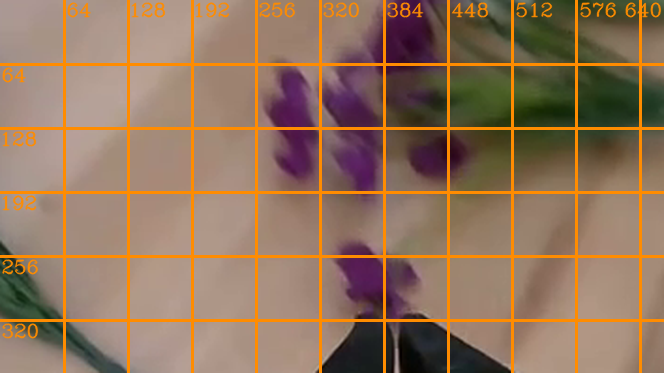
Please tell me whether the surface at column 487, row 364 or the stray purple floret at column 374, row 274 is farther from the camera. the stray purple floret at column 374, row 274
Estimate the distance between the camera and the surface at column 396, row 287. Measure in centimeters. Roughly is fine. 24 cm
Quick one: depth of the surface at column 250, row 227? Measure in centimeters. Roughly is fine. 25 cm
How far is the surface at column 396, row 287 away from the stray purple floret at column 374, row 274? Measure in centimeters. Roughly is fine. 2 cm
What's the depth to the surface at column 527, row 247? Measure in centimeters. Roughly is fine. 26 cm
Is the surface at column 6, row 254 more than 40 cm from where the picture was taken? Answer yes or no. no
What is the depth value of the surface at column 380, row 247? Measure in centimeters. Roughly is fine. 25 cm
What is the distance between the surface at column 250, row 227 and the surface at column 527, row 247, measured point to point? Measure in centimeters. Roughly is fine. 12 cm
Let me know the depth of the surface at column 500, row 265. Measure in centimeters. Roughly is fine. 25 cm
